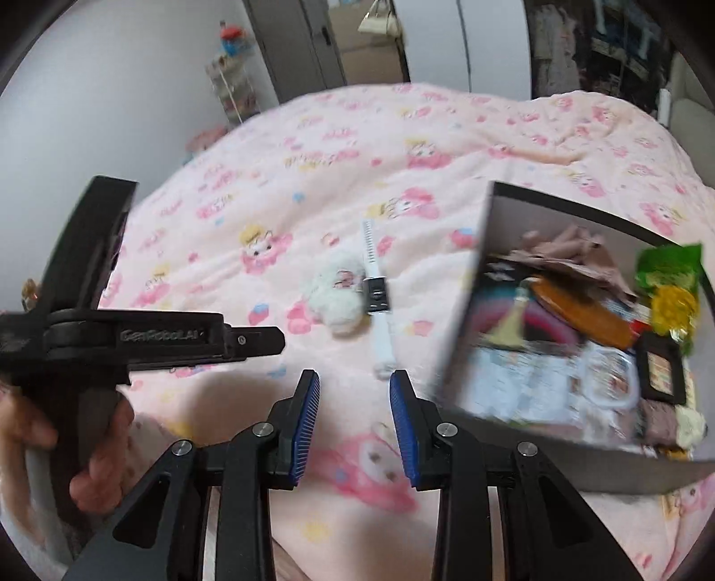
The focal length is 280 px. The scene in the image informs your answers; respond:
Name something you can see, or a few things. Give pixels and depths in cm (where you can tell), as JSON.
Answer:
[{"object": "white smartwatch", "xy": [378, 309], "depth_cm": 27.8}, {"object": "white plush toy", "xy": [338, 297], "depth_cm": 25.8}, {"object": "pink quilt", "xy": [313, 188], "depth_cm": 40.3}, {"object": "box", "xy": [551, 451]}]

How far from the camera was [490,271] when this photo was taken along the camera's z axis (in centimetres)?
24.1

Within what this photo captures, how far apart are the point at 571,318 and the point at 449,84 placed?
5.706ft

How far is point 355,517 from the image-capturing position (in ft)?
0.491

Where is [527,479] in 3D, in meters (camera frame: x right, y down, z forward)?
(0.045, 0.046, 0.051)

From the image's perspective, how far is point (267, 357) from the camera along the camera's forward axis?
0.257 meters

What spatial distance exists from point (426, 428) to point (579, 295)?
8.83 inches

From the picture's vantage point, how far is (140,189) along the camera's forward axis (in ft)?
4.786

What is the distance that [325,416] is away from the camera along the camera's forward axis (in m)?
0.208

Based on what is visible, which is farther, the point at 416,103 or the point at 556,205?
the point at 416,103

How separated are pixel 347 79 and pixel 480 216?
1.856 metres

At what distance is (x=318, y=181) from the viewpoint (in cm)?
40.6

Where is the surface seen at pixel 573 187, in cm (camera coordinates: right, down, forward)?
(36.5, -19.7, 31.9)

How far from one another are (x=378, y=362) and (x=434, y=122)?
59.6cm

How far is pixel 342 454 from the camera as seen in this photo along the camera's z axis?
18.4cm

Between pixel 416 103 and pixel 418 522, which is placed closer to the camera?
pixel 418 522

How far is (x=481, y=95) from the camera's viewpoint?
26.65 inches
